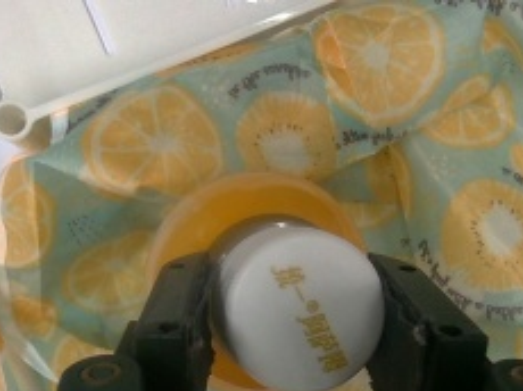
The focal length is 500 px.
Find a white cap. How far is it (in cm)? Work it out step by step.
Location: (296, 301)
Opposite edges: (214, 310), (383, 310)
Span in pixels = 383 − 214 = 169 px
Actual span ≈ 3.1 cm
Distance from the camera = focal length × actual span ÷ span in pixels = 500 × 3.1 ÷ 169 = 9.2 cm
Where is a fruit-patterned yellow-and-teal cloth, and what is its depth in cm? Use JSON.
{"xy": [474, 139], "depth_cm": 20.8}
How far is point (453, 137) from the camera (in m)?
0.208
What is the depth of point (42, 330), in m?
0.215
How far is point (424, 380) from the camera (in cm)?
7.7
